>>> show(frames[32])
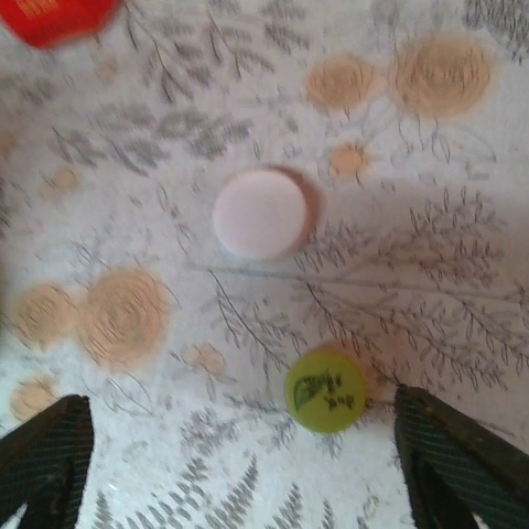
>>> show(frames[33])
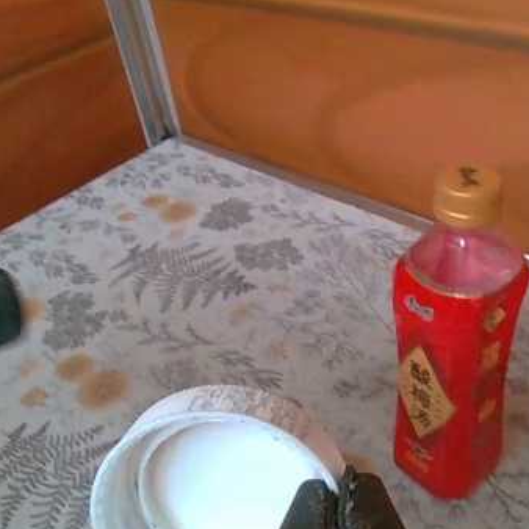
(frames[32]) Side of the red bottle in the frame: left.
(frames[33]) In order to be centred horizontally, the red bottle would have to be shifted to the left.
